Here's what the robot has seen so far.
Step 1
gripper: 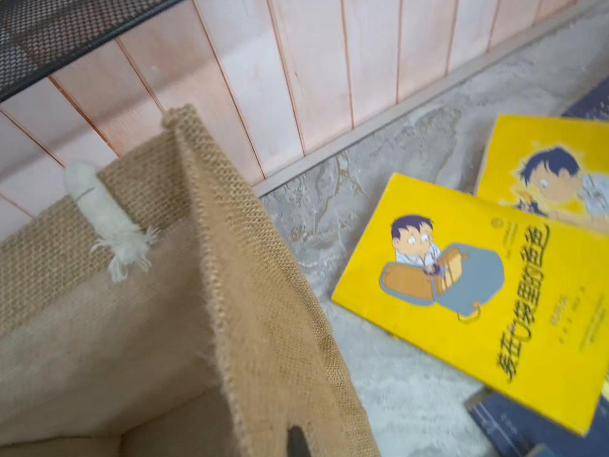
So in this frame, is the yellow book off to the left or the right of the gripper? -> right
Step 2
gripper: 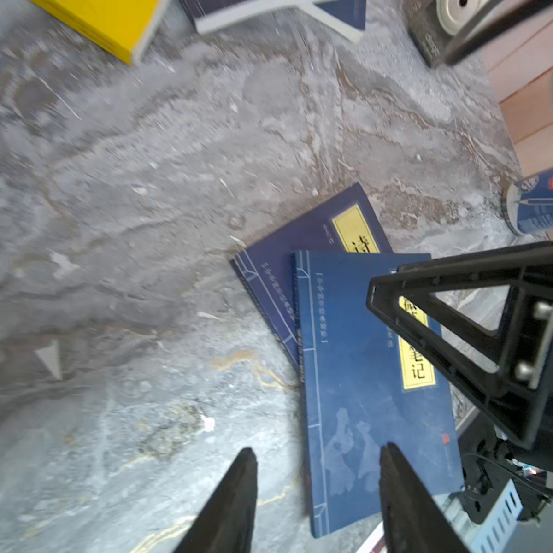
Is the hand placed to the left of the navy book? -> Yep
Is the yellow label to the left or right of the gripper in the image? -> right
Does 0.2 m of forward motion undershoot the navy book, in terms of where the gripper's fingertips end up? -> Nope
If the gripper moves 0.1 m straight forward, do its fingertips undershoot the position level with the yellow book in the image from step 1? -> Yep
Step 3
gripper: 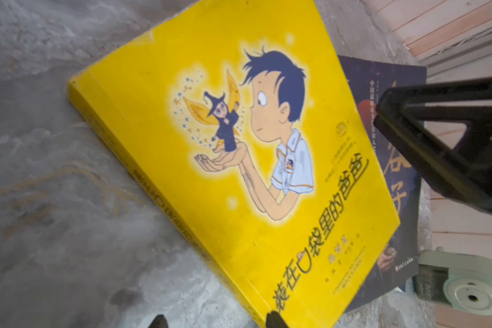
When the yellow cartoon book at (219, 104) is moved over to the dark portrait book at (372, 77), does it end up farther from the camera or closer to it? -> farther
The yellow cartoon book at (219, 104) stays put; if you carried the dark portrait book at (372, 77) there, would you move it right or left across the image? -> left
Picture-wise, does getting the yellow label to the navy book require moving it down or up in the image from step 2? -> down
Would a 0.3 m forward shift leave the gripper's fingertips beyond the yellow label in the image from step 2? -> Yep
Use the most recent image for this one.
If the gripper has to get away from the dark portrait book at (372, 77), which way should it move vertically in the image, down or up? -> down
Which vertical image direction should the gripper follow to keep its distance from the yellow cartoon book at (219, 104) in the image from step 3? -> down
